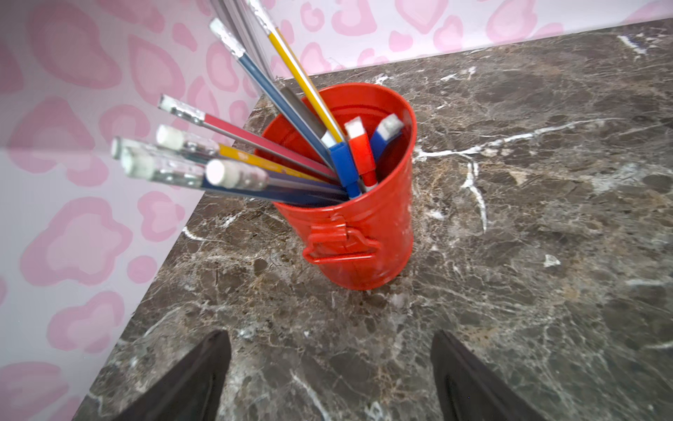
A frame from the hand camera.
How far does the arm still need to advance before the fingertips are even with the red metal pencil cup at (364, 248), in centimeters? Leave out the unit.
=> 4
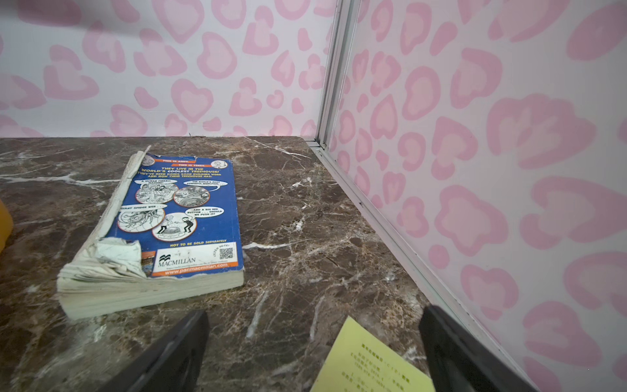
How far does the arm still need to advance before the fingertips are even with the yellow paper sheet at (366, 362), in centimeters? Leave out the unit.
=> 4
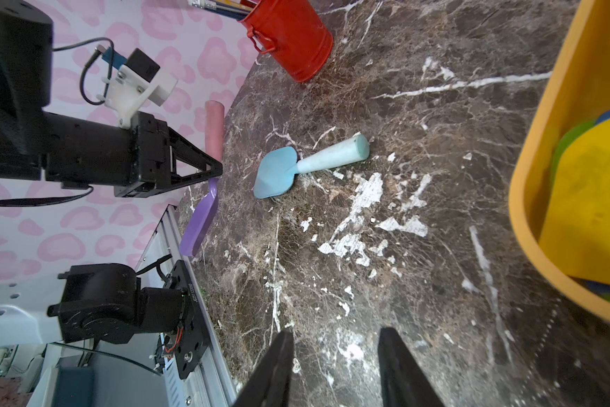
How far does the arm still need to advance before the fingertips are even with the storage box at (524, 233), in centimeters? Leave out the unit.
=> 3
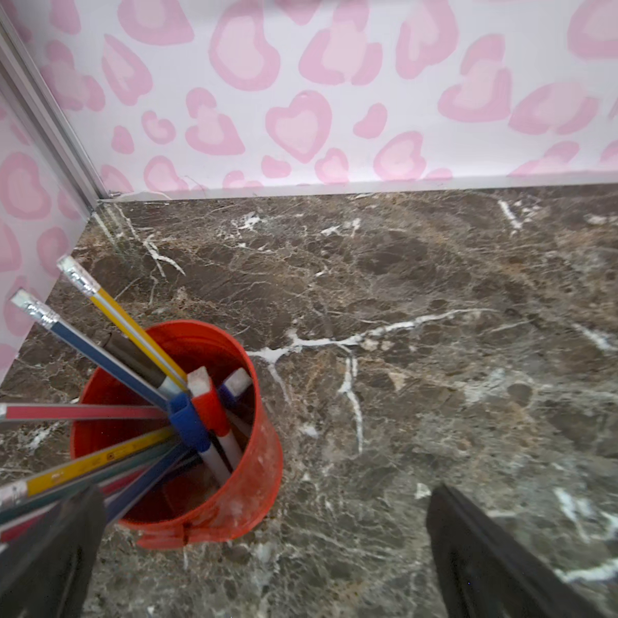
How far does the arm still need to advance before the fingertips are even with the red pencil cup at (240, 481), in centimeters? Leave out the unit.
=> 4
